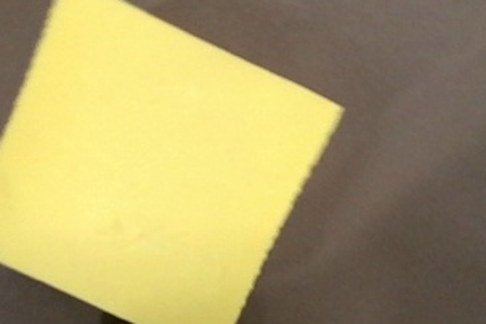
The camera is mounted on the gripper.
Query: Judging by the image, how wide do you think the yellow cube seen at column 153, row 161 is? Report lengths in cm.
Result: 6 cm
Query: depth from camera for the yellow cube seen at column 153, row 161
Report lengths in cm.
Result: 13 cm
